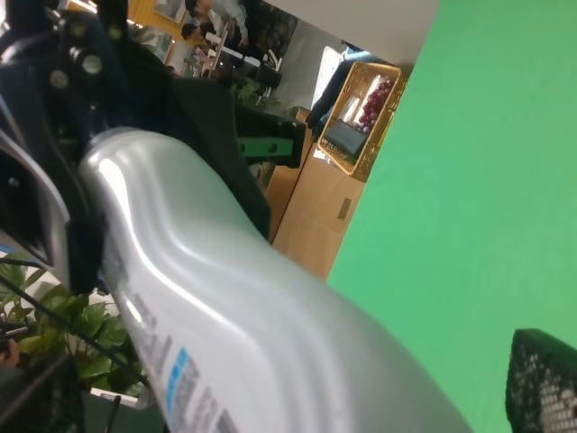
How far is the spot at pixel <382, 78> from where the picture was taken? 1.295 metres
How far is the spot at pixel <394, 139> from where the picture was taken? 0.725 metres
How far is the spot at pixel <499, 361> from where the picture was taken? 0.417 metres
